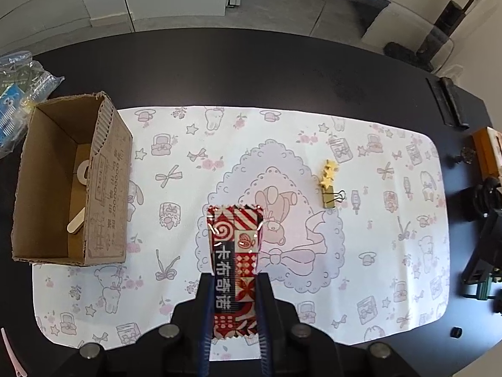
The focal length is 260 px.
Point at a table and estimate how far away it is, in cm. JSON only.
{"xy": [271, 68], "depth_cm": 42.9}
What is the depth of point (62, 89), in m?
0.390
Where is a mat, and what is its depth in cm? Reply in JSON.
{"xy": [376, 230], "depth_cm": 39.8}
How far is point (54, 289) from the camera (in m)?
0.336
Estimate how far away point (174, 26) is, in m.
1.276
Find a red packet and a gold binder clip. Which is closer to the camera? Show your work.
Red packet: at (235, 267), depth ≈ 11.8 cm
Gold binder clip: at (329, 186), depth ≈ 38.9 cm
Compare the depths: 11.8 < 38.9
Answer: red packet
